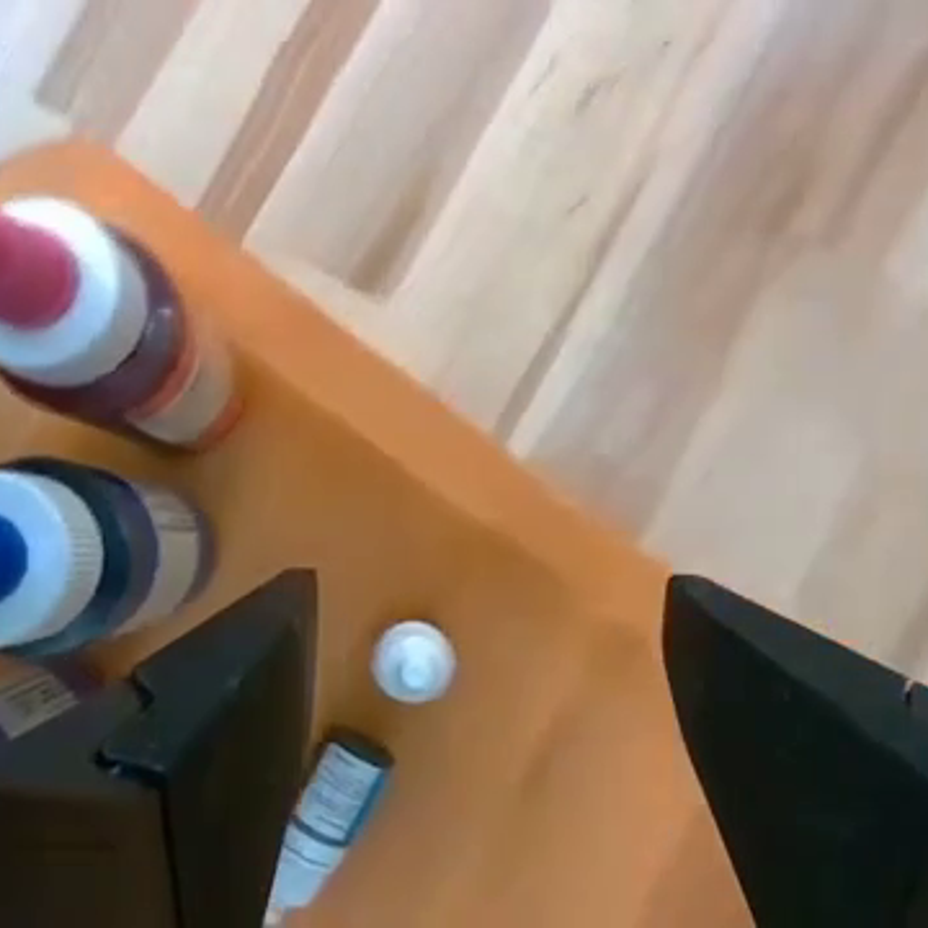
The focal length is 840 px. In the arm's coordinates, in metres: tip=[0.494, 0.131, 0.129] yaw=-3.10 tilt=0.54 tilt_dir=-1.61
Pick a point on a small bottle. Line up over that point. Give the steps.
Small bottle: pixel (68, 310)
Spot straight below the gripper: (452, 623)
Gap right in the picture ≈ -0.066 m
Gap up in the picture ≈ 0.048 m
Picture right, in the arm's axes = (cos(yaw), sin(yaw)) = (cos(-3.10), sin(-3.10)) = (-0.999, -0.042)
Picture up, in the arm's axes = (-sin(yaw), cos(yaw)) = (0.042, -0.999)
Move = gap right × picture right + gap up × picture up = -0.066 × (-0.999, -0.042) + 0.048 × (0.042, -0.999) = (0.068, -0.045) m
New position = tip + move = (0.494, 0.131) + (0.068, -0.045) = (0.562, 0.086) m
Length of the move = √(0.068² + (-0.045)²) = 0.082 m
Lined up already (within 0.02 m)? 0.082 ≥ 0.02, so no
